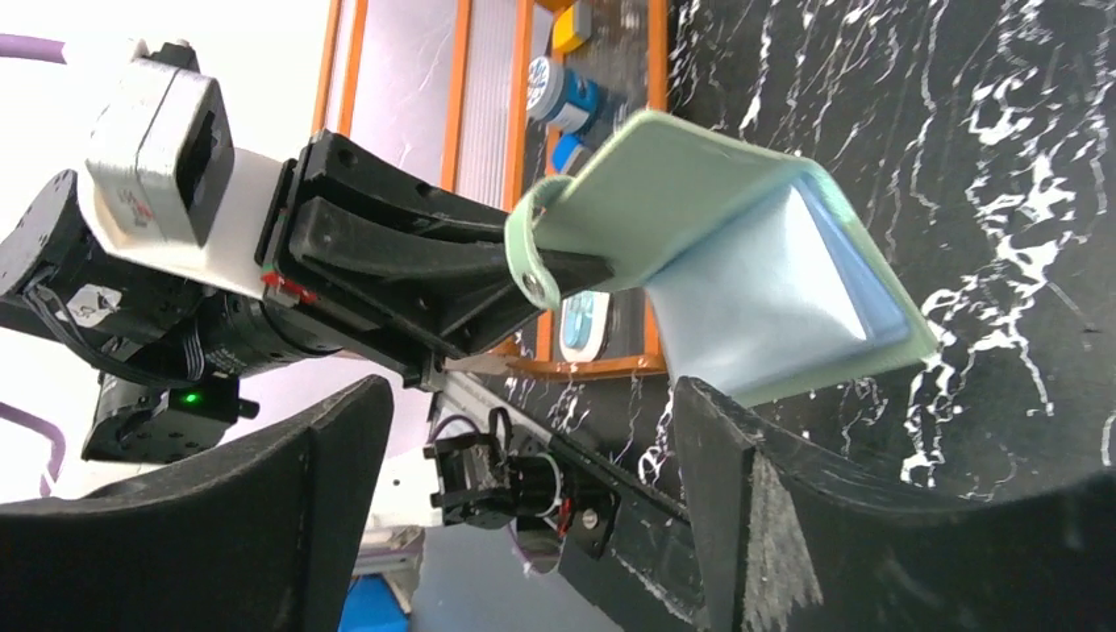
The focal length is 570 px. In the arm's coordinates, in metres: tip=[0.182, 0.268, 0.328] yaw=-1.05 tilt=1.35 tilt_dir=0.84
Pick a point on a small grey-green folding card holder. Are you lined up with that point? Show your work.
Small grey-green folding card holder: at (719, 223)
Spot straight below the gripper: (975, 448)
Offset right in the picture ≈ 0.001 m
Offset up in the picture ≈ 0.076 m
Picture right, in the arm's axes = (cos(yaw), sin(yaw)) = (cos(-1.05), sin(-1.05)) = (0.498, -0.867)
Picture up, in the arm's axes = (-sin(yaw), cos(yaw)) = (0.867, 0.498)
Move = offset right × picture right + offset up × picture up = 0.001 × (0.498, -0.867) + 0.076 × (0.867, 0.498) = (0.066, 0.037) m
New position = tip + move = (0.182, 0.268) + (0.066, 0.037) = (0.248, 0.305) m
Distance to move = √(0.066² + 0.037²) = 0.076 m
Lined up (within 0.02 m)? 0.076 ≥ 0.02, so no
